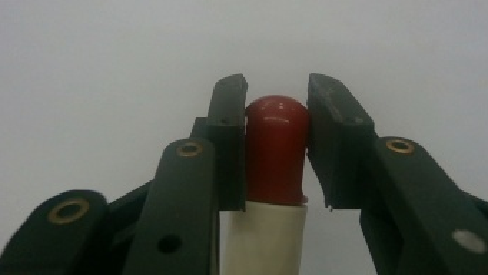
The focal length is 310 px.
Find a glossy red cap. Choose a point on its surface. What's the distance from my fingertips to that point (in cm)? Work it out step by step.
Where the fingertips would meet: pixel (278, 127), depth: about 11.2 cm
Glossy red cap: pixel (276, 113), depth: about 9.4 cm
Ahead = object depth - fingertip depth = 9.4 - 11.2 = -1.8 cm
Right of the fingertips: about -0.2 cm
Down from the fingertips: about -0.5 cm
Total distance = sqrt(ahead^2 + right^2 + down^2) = sqrt((-1.8)^2 + (-0.2)^2 + (-0.5)^2) = 1.9 cm
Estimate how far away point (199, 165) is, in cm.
6.8
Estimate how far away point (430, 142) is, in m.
0.170
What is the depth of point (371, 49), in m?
0.208
